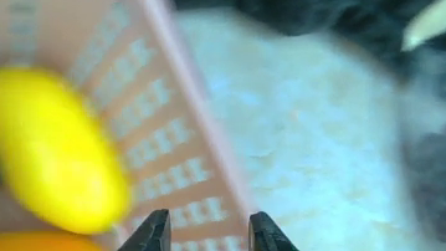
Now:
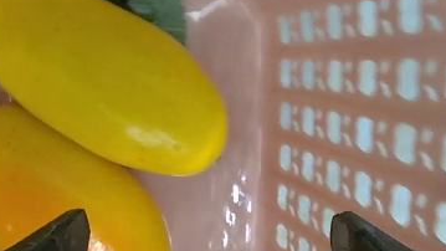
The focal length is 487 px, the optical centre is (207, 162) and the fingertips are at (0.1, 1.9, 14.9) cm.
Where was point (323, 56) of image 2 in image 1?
[104, 73]
